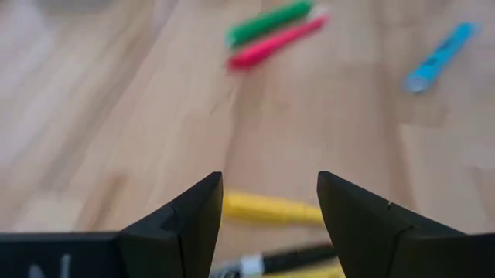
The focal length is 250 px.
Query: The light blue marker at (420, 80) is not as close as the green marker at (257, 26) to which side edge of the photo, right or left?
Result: Left
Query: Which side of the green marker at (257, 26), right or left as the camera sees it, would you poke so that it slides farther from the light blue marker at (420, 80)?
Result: Right
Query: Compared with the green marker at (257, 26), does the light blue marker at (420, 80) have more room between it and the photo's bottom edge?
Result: No
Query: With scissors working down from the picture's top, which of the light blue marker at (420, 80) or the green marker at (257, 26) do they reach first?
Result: The green marker
